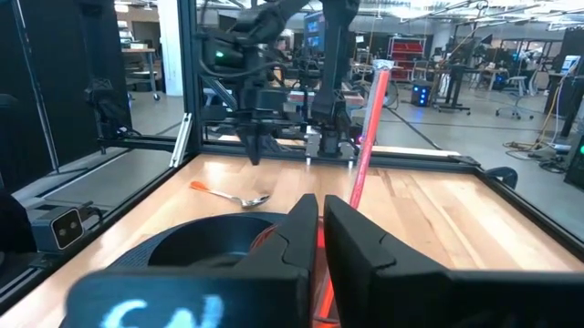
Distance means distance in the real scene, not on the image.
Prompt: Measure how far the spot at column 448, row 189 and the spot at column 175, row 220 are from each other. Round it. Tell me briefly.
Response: Close to 0.6 meters.

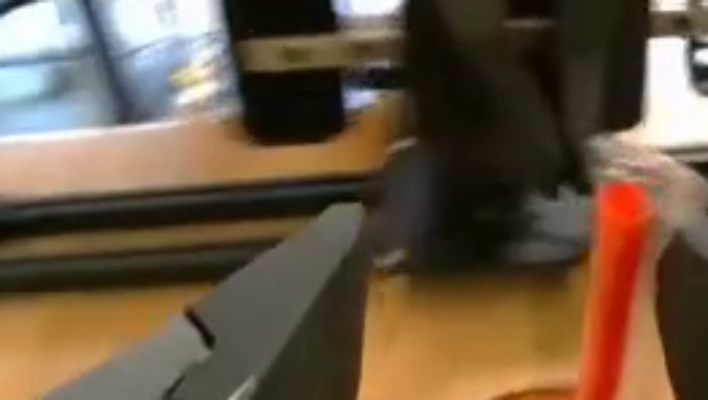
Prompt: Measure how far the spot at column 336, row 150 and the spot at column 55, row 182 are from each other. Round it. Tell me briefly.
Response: Close to 0.2 meters.

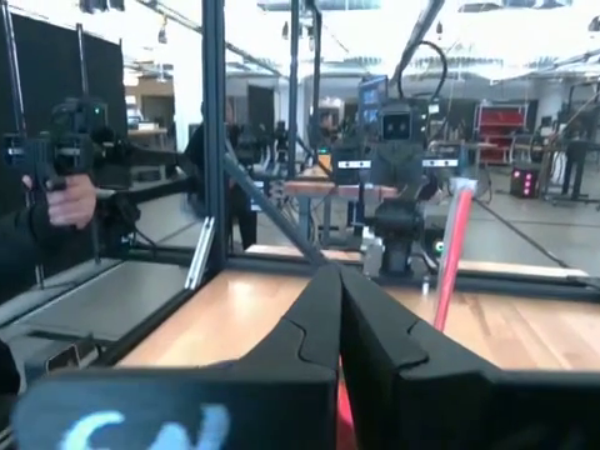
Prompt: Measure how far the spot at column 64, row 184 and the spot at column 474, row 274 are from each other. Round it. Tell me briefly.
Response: Close to 0.7 meters.

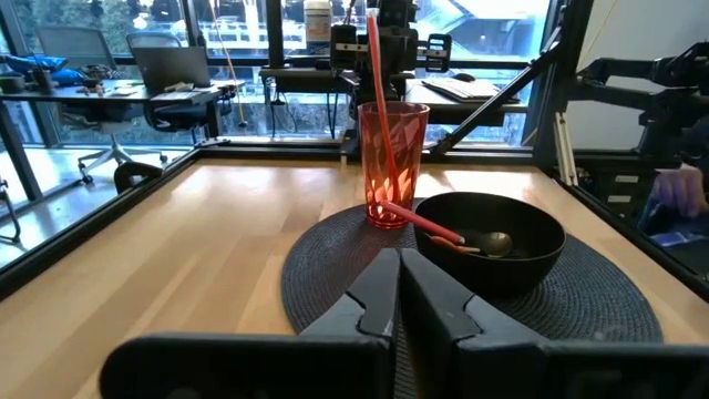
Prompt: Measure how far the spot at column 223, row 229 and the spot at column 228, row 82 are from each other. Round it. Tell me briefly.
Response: Close to 2.0 meters.

